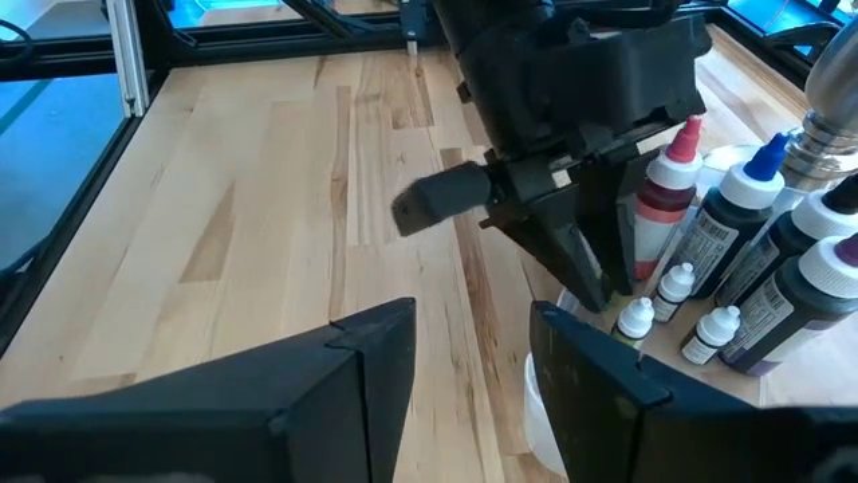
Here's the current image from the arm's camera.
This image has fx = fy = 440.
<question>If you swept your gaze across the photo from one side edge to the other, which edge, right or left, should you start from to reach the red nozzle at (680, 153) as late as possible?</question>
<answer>left</answer>
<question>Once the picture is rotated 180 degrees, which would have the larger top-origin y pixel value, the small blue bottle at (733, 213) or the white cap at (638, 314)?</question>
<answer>the small blue bottle</answer>
